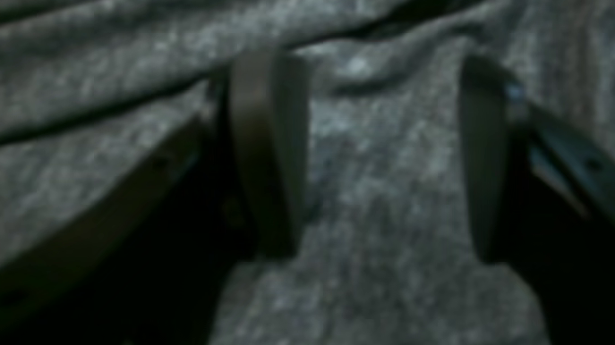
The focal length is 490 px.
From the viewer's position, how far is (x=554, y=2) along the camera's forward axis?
0.510 feet

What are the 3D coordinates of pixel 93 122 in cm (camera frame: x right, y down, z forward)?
(-6.0, -1.5, 15.1)

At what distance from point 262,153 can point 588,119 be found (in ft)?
0.391

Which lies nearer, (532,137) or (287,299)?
(532,137)

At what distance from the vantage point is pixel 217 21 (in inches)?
5.97

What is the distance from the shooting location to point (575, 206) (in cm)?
6.9

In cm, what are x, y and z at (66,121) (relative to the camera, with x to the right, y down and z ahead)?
(-6.7, -1.5, 15.0)

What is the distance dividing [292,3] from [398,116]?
0.161 feet

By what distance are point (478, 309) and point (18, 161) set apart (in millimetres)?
136

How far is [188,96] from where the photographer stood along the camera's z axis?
153 millimetres

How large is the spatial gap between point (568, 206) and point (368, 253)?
0.261 ft

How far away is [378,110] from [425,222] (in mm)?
37

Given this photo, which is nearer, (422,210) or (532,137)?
(532,137)

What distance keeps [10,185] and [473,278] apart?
0.132 m

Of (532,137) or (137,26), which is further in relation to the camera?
(137,26)

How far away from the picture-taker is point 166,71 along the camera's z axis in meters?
0.150

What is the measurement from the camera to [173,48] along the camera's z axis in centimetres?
15.0

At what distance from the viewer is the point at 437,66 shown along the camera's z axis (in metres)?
0.152

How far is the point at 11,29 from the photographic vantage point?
146 mm

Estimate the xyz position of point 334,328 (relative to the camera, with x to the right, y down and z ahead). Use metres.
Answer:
(0.008, 0.043, 0.142)

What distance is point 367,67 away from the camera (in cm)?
15.0
